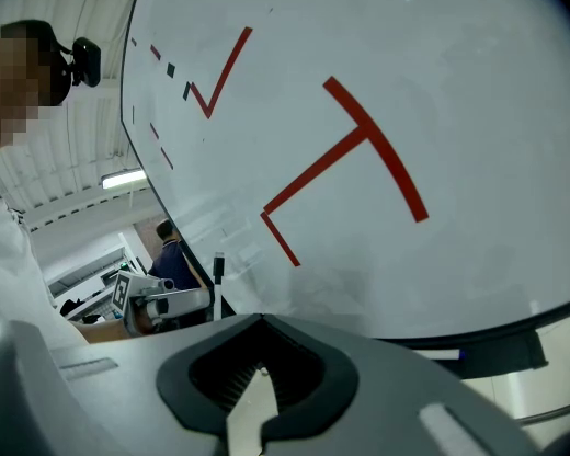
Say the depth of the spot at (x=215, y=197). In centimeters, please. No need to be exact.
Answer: 24 cm from the camera.
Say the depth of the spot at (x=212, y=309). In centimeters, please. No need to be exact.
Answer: 20 cm from the camera.
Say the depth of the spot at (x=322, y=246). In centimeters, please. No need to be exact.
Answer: 17 cm from the camera.
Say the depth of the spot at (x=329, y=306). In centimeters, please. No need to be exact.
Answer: 21 cm from the camera.
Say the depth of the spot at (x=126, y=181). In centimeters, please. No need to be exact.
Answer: 149 cm from the camera.
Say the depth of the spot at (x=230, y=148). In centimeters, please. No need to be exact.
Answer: 18 cm from the camera.
